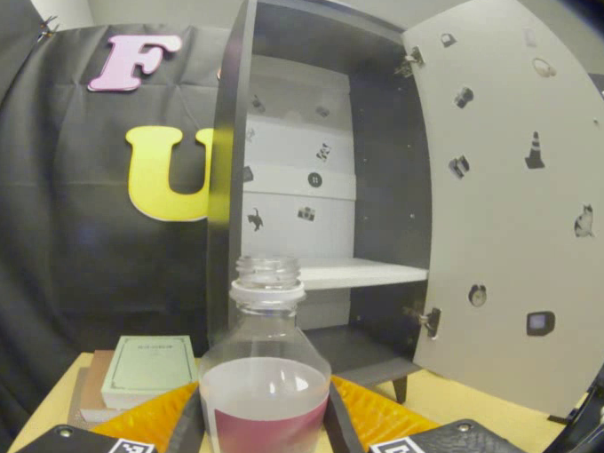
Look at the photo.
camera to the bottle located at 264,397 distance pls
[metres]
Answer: About 0.092 m.
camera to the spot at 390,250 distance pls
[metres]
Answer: About 0.611 m.
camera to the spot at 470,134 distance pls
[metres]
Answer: About 0.406 m.
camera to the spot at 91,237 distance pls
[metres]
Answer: About 0.602 m.
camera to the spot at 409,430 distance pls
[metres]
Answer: About 0.080 m.
